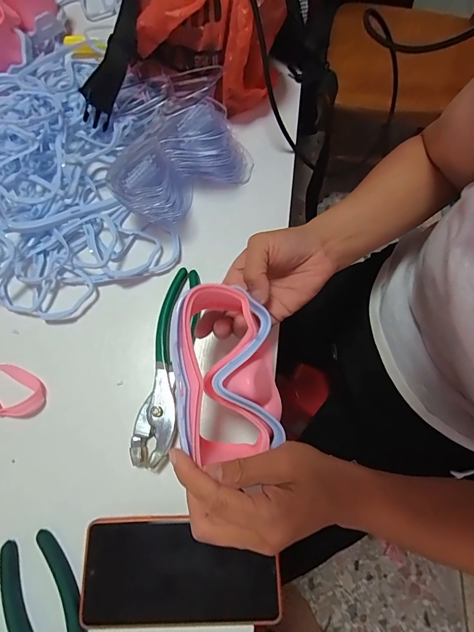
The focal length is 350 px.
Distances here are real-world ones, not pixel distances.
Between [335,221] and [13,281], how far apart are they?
0.362 meters

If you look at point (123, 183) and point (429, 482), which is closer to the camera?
point (429, 482)

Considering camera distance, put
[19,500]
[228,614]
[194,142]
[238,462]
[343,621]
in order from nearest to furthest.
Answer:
[238,462]
[228,614]
[19,500]
[194,142]
[343,621]

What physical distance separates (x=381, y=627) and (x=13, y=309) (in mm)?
1157

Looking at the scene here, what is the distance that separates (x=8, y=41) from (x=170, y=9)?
0.797ft

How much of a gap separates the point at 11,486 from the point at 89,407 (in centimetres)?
9.7

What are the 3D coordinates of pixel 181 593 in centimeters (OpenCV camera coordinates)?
(-4.6, 22.9, 28.7)

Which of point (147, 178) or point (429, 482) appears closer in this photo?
point (429, 482)

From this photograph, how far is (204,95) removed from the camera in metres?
0.360

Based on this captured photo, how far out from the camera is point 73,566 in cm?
29.6

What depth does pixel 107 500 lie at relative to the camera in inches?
12.51

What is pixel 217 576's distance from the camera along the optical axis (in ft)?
0.958

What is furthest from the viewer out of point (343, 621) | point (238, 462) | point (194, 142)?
point (343, 621)

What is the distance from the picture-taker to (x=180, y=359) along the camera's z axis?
0.254 metres

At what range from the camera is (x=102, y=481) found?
326 mm

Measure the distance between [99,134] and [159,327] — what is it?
0.260 metres

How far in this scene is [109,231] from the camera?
41.7 centimetres

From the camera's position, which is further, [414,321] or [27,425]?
[414,321]

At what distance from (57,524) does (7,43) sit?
575mm

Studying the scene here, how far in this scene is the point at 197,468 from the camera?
23.1 cm

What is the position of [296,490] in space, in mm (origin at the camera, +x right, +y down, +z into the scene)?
(38, 113, 226)

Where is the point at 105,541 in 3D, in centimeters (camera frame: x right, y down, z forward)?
(-11.2, 19.3, 29.8)

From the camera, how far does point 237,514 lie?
0.219 metres
